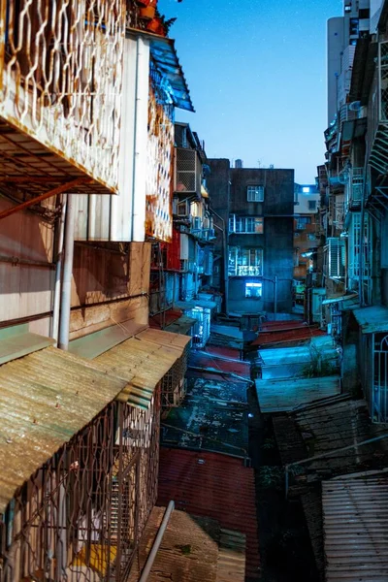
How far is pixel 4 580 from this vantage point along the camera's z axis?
12.2ft

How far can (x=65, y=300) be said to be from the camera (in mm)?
6523

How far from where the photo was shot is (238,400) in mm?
19719

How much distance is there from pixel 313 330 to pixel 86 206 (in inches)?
1205

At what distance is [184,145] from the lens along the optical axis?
92.7 ft

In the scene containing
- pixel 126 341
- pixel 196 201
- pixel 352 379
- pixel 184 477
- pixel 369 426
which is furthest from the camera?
pixel 196 201

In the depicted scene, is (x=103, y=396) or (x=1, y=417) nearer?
(x=1, y=417)

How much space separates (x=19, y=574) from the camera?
15.7ft

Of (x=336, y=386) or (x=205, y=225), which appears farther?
(x=205, y=225)

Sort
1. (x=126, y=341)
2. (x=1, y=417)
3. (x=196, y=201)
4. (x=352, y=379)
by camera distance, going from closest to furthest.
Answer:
(x=1, y=417)
(x=126, y=341)
(x=352, y=379)
(x=196, y=201)

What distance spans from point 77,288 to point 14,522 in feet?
12.3

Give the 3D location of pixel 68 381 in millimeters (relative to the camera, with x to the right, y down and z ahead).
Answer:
(-1479, 1068, 5035)

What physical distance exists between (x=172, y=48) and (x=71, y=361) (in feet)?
18.9

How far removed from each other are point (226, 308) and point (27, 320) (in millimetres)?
45292

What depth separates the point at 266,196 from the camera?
169 ft

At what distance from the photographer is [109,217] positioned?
23.4ft

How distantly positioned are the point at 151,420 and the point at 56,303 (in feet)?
15.4

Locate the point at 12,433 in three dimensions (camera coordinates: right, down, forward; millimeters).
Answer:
(-1521, 1188, 3576)

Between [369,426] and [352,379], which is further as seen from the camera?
[352,379]

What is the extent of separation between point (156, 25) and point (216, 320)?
3734cm

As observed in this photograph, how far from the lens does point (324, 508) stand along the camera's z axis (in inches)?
390

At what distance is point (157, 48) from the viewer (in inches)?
302

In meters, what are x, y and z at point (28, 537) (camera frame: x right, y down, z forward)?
(-1.82, 2.72, 4.71)
